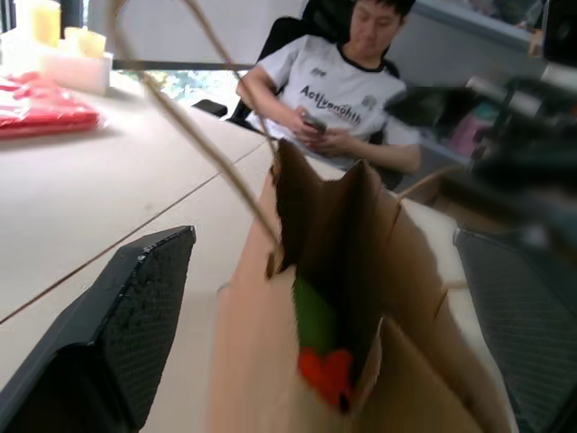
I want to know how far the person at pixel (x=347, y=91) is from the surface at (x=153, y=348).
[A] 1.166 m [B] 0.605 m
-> A
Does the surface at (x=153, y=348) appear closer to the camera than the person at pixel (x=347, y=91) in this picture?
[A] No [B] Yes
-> B
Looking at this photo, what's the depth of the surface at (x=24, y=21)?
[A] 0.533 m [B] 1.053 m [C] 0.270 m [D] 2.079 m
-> A
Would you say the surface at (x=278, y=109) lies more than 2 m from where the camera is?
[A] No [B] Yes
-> A
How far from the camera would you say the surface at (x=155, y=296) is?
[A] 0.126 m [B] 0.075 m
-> B
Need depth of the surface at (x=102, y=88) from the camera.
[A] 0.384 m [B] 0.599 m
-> B
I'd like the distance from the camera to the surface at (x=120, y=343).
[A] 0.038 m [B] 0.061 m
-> B
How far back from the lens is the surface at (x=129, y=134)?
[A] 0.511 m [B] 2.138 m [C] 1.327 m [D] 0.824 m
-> A
